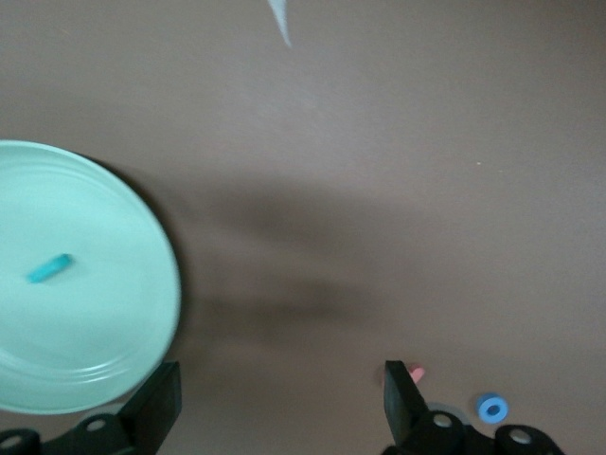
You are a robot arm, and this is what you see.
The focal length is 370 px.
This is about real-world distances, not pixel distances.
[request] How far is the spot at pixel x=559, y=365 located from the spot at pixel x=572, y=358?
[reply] 1.2cm
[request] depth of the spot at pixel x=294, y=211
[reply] 27.4cm
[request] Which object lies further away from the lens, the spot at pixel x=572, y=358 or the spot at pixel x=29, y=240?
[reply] the spot at pixel x=572, y=358
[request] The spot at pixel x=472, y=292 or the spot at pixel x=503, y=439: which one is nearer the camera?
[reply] the spot at pixel x=503, y=439
